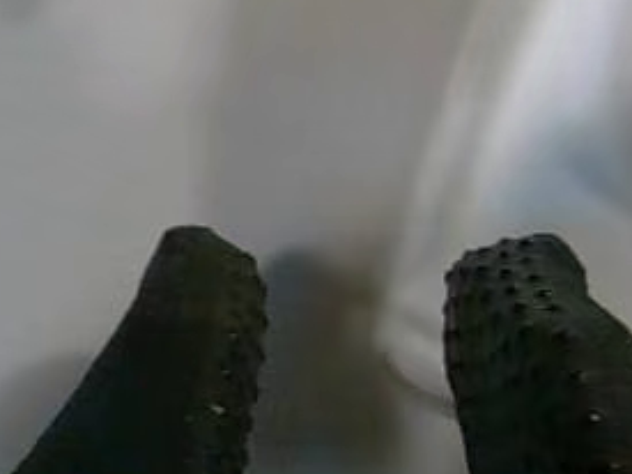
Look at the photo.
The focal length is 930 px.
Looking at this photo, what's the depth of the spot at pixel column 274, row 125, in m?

0.131 m

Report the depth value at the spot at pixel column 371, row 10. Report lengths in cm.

14.0 cm

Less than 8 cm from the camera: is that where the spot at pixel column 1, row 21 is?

no

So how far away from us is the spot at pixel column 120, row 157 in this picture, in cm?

12.7 cm

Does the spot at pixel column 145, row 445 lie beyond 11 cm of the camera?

no

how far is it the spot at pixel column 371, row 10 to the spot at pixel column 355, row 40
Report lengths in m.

0.006 m

